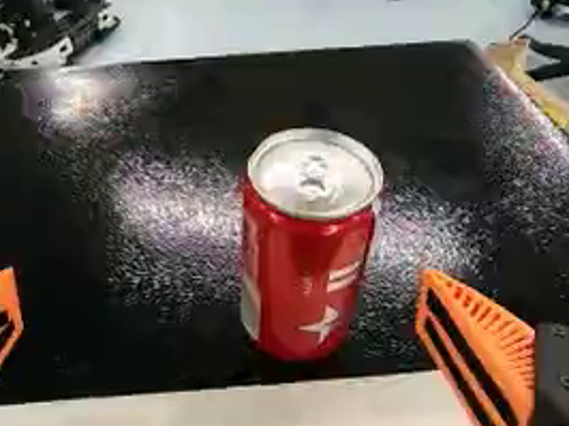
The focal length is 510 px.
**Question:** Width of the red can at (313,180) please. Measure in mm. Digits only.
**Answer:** 51

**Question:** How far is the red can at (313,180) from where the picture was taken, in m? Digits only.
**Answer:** 0.204

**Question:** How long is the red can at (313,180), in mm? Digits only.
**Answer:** 110

